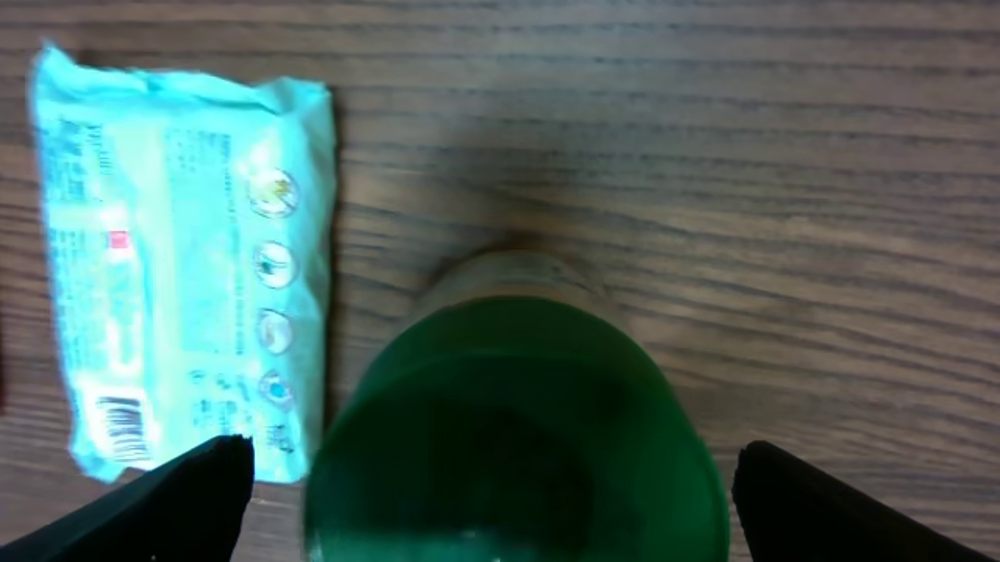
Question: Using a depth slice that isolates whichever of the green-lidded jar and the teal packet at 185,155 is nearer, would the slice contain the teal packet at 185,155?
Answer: no

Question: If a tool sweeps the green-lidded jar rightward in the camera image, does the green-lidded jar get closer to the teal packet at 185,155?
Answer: no

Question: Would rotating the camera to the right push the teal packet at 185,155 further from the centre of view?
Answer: yes

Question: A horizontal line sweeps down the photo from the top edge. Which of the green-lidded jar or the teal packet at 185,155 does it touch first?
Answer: the teal packet

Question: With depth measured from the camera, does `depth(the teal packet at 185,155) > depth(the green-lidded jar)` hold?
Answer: yes

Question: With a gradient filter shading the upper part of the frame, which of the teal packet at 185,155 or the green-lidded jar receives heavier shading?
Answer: the teal packet

